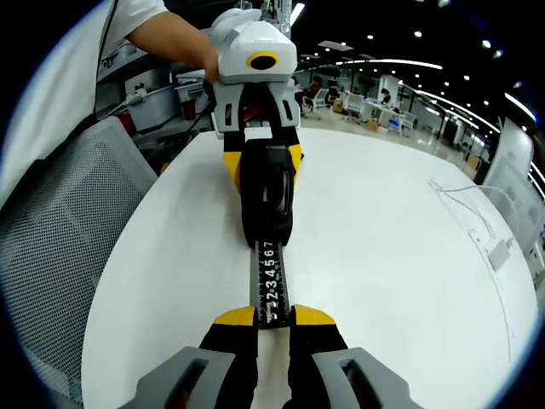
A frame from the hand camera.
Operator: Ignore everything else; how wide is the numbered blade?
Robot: approx. 21 millimeters
